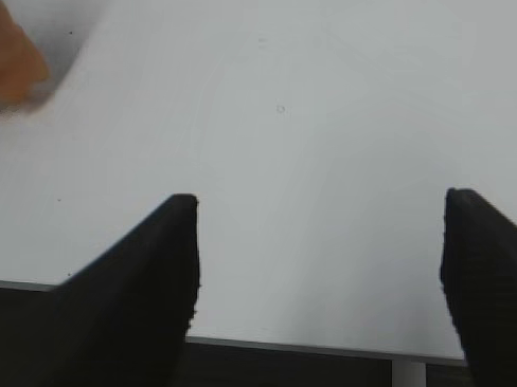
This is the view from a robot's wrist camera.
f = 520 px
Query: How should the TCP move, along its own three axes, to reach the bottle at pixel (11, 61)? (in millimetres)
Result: 218 mm left; 42 mm down; 264 mm forward
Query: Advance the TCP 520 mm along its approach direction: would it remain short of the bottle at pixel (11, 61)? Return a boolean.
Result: false
